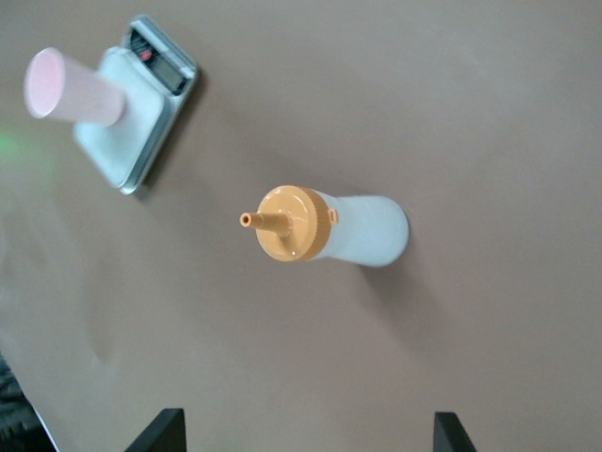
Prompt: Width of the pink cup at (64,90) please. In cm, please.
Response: The pink cup at (64,90): about 6.8 cm.

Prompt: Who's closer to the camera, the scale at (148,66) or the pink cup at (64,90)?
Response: Going with the pink cup.

